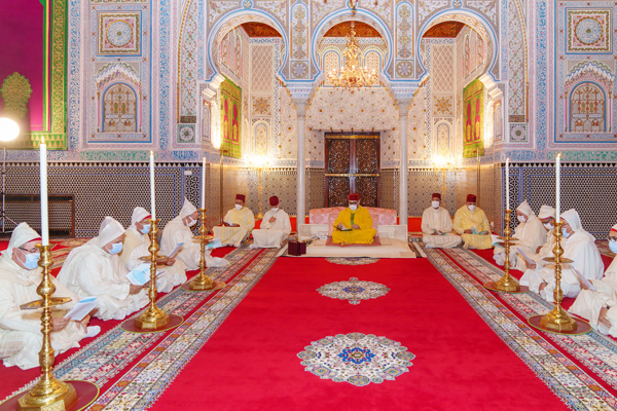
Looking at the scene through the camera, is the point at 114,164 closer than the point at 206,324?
No

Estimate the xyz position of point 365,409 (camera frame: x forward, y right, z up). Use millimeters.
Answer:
(2148, 268, -959)

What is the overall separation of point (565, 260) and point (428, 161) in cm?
888

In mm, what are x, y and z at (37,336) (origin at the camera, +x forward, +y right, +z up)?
(2635, -1561, -756)

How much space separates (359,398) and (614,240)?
231cm

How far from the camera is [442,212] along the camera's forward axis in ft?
25.5

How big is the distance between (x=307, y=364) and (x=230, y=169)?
8.13 m

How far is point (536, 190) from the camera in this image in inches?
310

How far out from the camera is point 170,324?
3.36 meters

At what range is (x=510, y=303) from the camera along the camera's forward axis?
3.94 metres

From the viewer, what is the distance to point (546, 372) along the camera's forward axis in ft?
8.32

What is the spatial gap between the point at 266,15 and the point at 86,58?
3205 mm

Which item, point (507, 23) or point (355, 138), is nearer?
point (507, 23)

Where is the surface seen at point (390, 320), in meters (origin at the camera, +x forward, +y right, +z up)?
(3.47, 0.62, -0.87)

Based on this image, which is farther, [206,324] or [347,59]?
[347,59]

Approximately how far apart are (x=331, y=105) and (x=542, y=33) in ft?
17.6

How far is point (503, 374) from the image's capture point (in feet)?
8.25

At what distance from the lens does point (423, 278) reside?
16.1 feet

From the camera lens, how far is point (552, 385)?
2.38 meters

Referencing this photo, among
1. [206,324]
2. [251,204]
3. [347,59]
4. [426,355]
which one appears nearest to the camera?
[426,355]

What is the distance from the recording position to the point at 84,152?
26.2 ft

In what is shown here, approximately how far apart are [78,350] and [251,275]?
238 centimetres

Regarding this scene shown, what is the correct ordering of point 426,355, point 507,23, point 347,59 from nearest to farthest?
point 426,355, point 507,23, point 347,59
